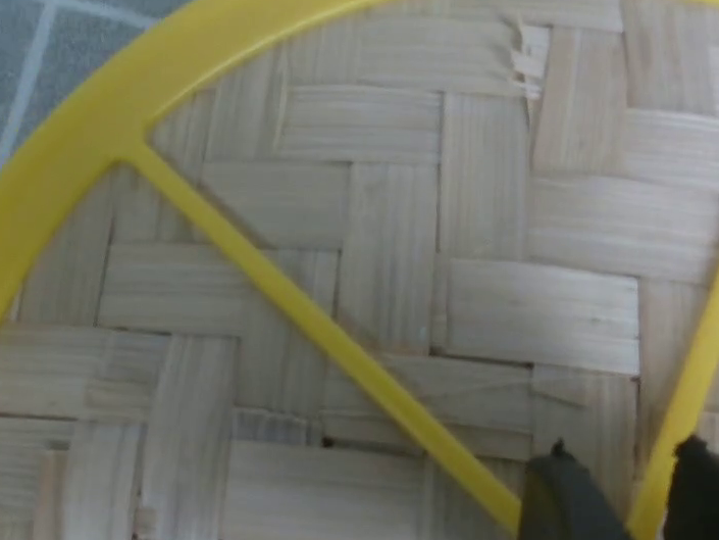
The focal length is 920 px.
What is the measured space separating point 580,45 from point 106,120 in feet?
0.30

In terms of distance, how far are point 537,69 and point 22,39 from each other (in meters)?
0.12

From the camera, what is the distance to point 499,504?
6.09 inches

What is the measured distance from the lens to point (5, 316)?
0.536 ft

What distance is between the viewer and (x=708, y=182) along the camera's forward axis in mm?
179

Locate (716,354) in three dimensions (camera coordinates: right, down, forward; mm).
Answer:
(61, 15, 167)

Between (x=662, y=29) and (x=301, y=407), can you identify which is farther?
(x=662, y=29)

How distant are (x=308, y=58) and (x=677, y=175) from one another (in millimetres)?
73

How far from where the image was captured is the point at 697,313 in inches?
6.71

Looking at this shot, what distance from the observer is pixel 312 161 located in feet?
0.57

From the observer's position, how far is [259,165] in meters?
0.17

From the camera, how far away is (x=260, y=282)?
0.545 ft

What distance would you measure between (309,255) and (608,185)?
0.187 feet

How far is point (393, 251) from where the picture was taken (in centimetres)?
17.0

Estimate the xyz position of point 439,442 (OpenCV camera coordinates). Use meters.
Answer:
(0.013, 0.029, 0.158)

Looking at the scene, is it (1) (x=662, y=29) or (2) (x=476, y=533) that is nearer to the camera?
(2) (x=476, y=533)

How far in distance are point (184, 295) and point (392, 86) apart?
57mm

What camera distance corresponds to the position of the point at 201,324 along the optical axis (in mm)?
164

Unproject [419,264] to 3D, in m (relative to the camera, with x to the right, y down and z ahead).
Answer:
(0.011, -0.001, 0.170)
